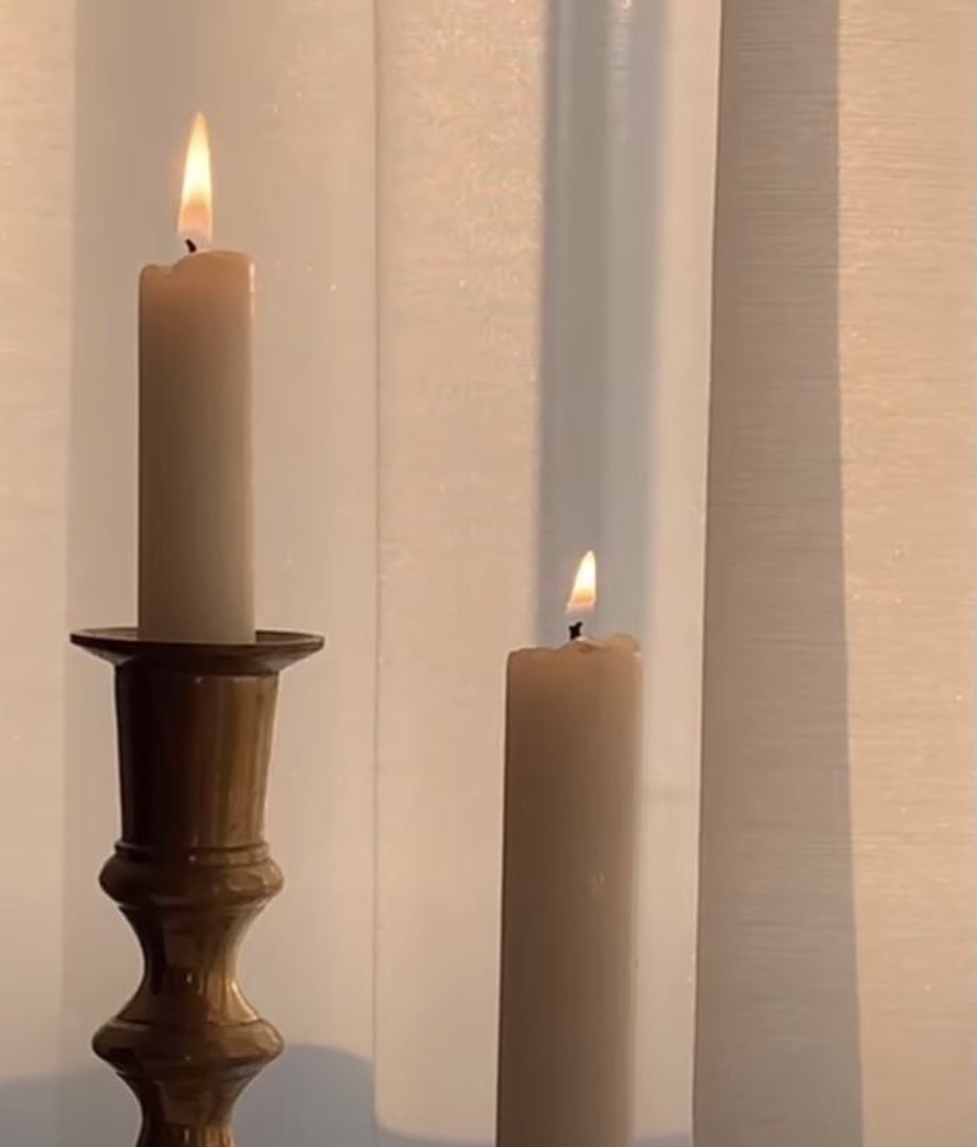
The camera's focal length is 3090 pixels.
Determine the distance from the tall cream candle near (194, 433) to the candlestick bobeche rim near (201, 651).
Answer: 1.6 in
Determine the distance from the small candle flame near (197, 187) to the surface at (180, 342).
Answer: 2.5 in
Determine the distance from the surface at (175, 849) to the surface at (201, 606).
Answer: 1.8 in
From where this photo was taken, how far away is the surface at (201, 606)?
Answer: 22.5 in
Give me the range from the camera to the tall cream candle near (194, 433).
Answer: 22.5 in
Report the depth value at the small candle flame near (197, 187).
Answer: 24.5 in
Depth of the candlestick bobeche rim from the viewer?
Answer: 22.3 in
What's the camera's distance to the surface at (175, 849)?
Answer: 22.8 in
